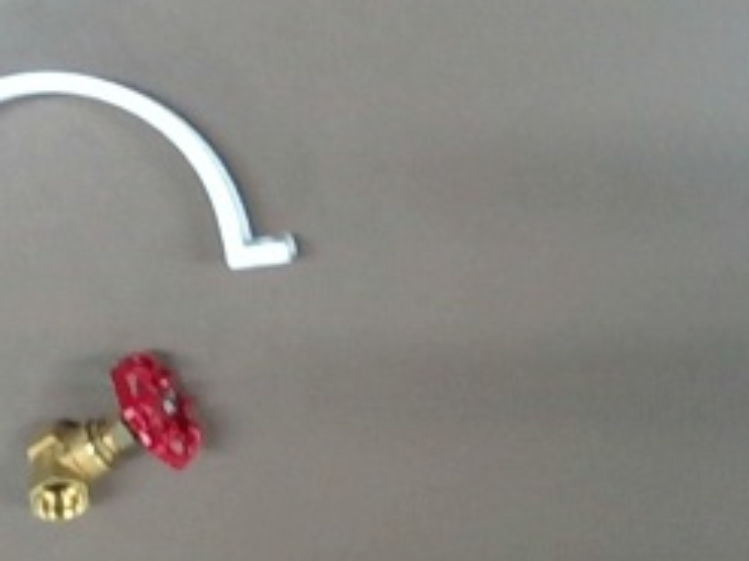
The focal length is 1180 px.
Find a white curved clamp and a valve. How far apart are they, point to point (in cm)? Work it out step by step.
White curved clamp: pixel (247, 250), depth ≈ 48.4 cm
Valve: pixel (71, 456), depth ≈ 49.0 cm
Difference in the image plane ≈ 11.3 cm
Depth difference = 49.0 − 48.4 = 0.6 cm
Distance = √(difference in the image plane² + depth difference²) = √(11.3² + 0.6²) = 11.3 cm
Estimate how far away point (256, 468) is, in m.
0.519
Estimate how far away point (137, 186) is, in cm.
50.3
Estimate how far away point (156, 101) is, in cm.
49.8
